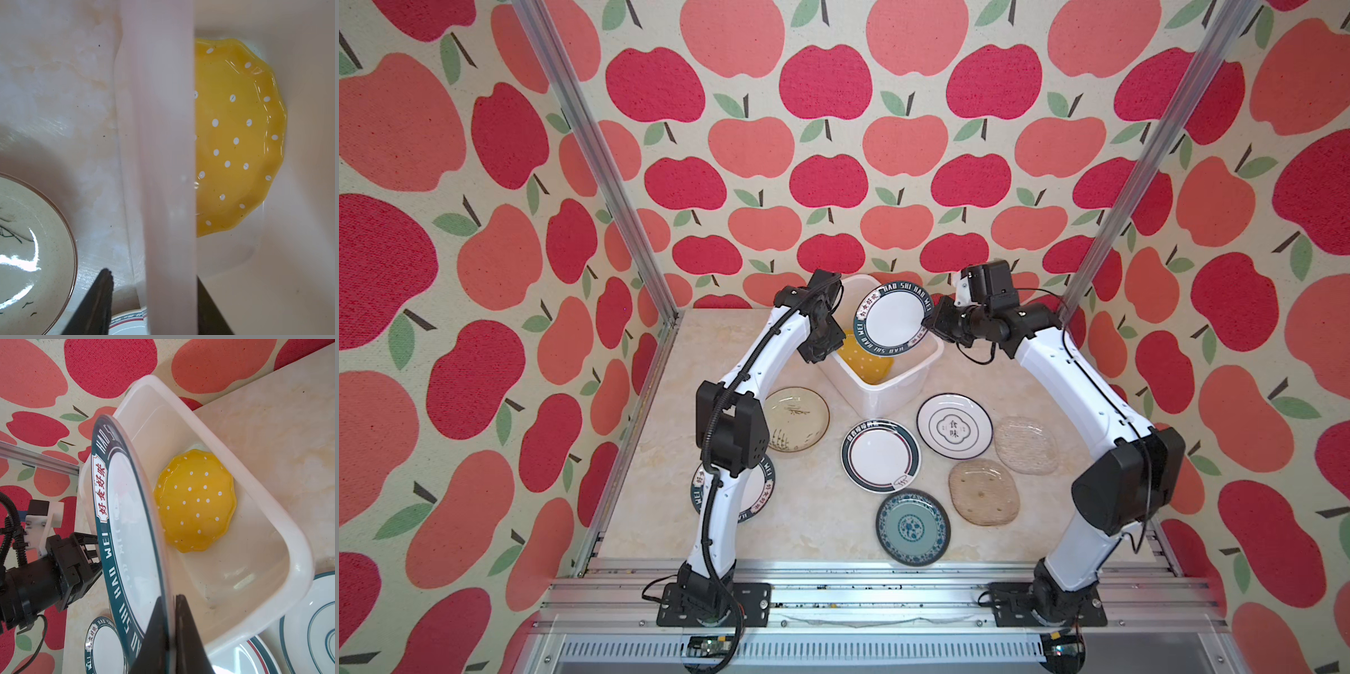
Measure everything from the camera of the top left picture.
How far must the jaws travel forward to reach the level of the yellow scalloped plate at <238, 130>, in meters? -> About 0.168m, forward only.
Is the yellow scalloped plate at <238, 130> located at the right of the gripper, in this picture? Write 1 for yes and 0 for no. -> 1
